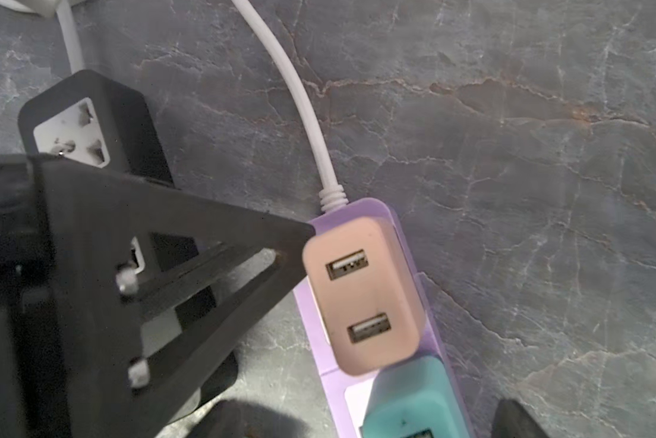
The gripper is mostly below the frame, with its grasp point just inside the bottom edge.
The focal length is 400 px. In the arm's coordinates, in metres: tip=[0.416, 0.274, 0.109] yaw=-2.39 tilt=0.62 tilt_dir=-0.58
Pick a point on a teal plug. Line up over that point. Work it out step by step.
Teal plug: pixel (415, 434)
Spot straight below the gripper: (373, 386)
Error right in the image ≈ 0.012 m
Error up in the image ≈ -0.010 m
Image right, in the arm's axes = (cos(yaw), sin(yaw)) = (cos(-2.39), sin(-2.39)) = (-0.731, -0.683)
Image up, in the arm's axes = (-sin(yaw), cos(yaw)) = (0.683, -0.731)
Move = error right · image right + error up · image up = 0.012 · (-0.731, -0.683) + (-0.010) · (0.683, -0.731) = (-0.016, -0.001) m
Target = tip + move = (0.416, 0.274) + (-0.016, -0.001) = (0.400, 0.273) m
Length of the move = √((-0.016)² + (-0.001)²) = 0.016 m
Lined up already (within 0.02 m)? 0.016 < 0.02, so yes
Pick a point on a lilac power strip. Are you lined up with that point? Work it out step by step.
Lilac power strip: pixel (348, 390)
Spot straight below the gripper: (373, 386)
Error right in the image ≈ -0.015 m
Error up in the image ≈ -0.013 m
Image right, in the arm's axes = (cos(yaw), sin(yaw)) = (cos(-2.39), sin(-2.39)) = (-0.731, -0.683)
Image up, in the arm's axes = (-sin(yaw), cos(yaw)) = (0.683, -0.731)
Move = error right · image right + error up · image up = -0.015 · (-0.731, -0.683) + (-0.013) · (0.683, -0.731) = (0.002, 0.020) m
Target = tip + move = (0.416, 0.274) + (0.002, 0.020) = (0.418, 0.294) m
Length of the move = √(0.002² + 0.020²) = 0.02010 m
Lined up (within 0.02 m)? 0.02010 ≥ 0.02, so no
